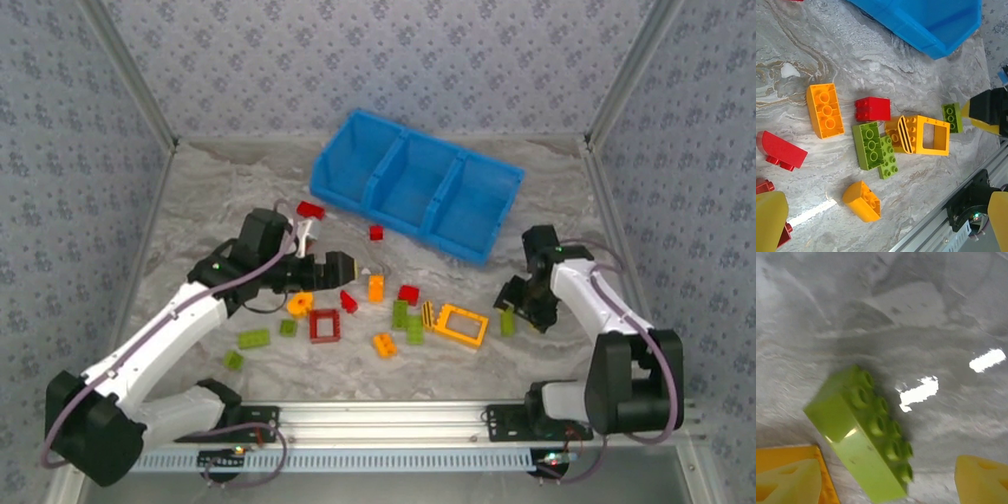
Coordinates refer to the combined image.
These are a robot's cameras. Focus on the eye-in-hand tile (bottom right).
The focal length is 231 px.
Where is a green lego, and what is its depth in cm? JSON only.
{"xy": [866, 434], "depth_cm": 9.7}
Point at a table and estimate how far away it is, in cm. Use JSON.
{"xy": [872, 286], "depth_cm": 10.1}
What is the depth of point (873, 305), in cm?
10.5
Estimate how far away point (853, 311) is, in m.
0.11
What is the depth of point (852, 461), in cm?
10.4
